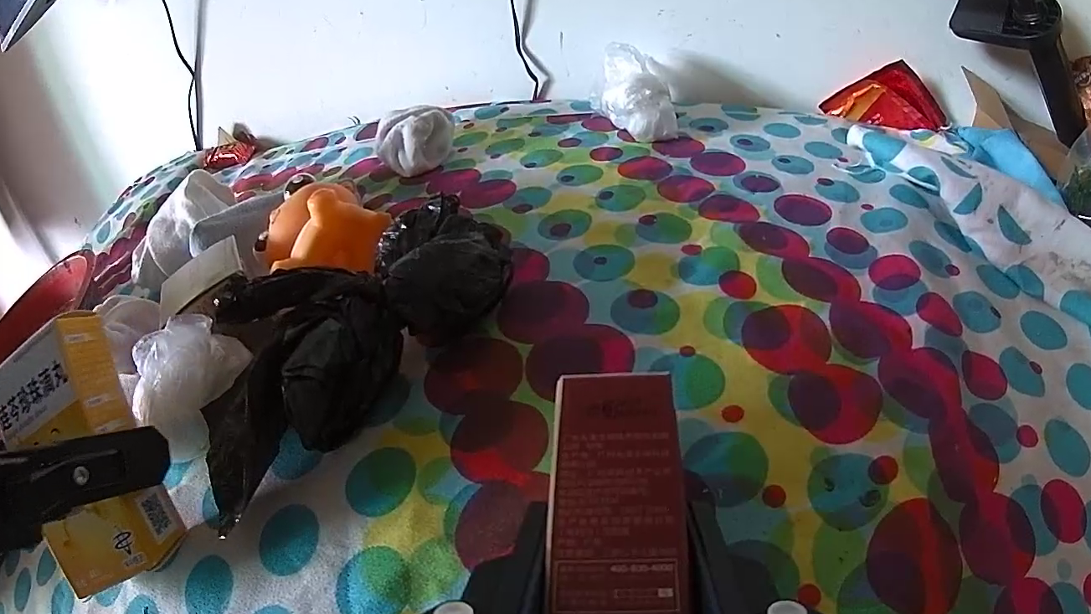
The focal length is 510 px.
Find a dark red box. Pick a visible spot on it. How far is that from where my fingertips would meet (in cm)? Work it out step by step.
Where the fingertips would meet: pixel (618, 521), depth ≈ 12.9 cm
Dark red box: pixel (616, 555), depth ≈ 9.6 cm
Ahead = object depth - fingertip depth = 9.6 - 12.9 = -3.3 cm
Right of the fingertips ≈ -0.1 cm
Down from the fingertips ≈ -0.2 cm
Straight-line distance = sqrt(ahead^2 + right^2 + down^2) = sqrt((-3.3)^2 + (-0.1)^2 + (-0.2)^2) = 3.3 cm
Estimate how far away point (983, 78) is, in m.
0.255
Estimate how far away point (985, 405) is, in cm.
14.5
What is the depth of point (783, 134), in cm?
28.4
